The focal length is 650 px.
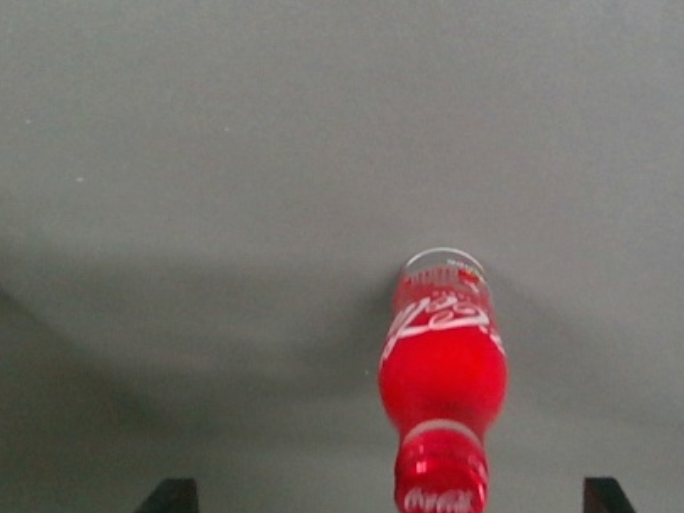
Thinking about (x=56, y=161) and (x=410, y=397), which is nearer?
(x=410, y=397)

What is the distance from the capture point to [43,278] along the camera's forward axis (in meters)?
0.39

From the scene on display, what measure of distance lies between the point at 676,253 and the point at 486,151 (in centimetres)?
11.8

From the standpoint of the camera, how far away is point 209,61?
1.126 feet

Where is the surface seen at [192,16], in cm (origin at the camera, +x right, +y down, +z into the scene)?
(-7.4, -12.0, 33.8)

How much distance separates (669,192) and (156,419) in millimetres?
321

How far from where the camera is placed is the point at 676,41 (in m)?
0.31

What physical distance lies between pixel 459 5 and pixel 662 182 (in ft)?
0.46

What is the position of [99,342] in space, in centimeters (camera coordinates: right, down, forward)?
(-13.9, 5.0, 39.5)

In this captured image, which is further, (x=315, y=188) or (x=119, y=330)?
(x=119, y=330)

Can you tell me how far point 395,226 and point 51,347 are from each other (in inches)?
8.41

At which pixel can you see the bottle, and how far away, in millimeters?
[444, 386], 222 millimeters

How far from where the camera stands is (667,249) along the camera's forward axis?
1.097 ft

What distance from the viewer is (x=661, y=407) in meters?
0.36

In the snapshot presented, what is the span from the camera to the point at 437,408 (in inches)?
8.42

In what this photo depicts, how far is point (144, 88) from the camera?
0.35 metres

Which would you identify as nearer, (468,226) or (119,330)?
(468,226)

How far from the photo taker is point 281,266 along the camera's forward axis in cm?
36.7
